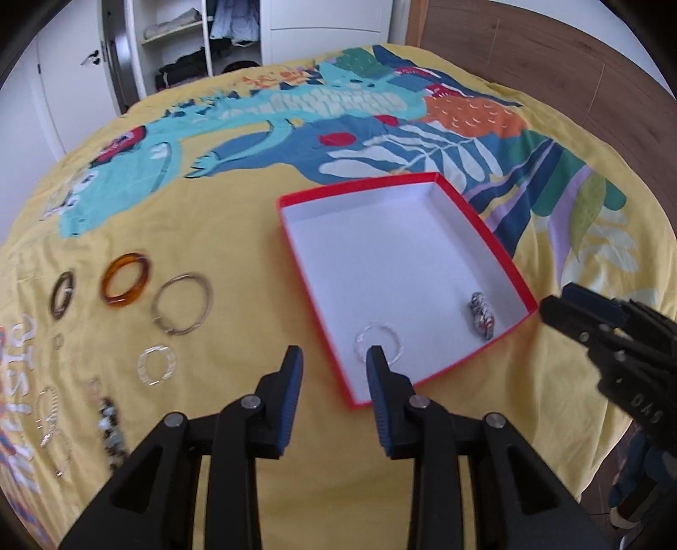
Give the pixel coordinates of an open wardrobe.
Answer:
[198,38]

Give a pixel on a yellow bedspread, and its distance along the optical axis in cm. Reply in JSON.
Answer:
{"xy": [237, 220], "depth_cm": 27.8}

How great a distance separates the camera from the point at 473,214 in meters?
0.26

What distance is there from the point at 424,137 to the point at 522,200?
0.21m

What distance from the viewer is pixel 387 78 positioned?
1.930 ft

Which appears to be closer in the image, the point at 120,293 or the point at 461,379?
the point at 461,379

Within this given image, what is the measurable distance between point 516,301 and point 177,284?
35.6cm

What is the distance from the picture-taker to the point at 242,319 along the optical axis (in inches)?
8.63

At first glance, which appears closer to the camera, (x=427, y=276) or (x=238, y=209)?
(x=427, y=276)

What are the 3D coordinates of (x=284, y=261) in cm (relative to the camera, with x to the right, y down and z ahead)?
(-5.0, -2.3, 25.1)

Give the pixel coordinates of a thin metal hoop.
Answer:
(182, 304)

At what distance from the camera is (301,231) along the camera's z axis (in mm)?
272

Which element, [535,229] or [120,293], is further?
[535,229]

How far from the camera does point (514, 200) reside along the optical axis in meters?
0.31

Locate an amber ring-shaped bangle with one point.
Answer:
[126, 284]

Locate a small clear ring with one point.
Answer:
(156,366)

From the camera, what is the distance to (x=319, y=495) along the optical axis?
5.66 inches

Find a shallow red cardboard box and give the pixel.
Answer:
(315, 291)

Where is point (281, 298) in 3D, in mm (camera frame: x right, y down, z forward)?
(-48, 11, 231)

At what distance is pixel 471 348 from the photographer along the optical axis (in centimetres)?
21.5

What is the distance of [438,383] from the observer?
19.4 centimetres

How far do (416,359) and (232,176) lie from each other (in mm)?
322

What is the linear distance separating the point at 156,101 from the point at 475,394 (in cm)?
117.2
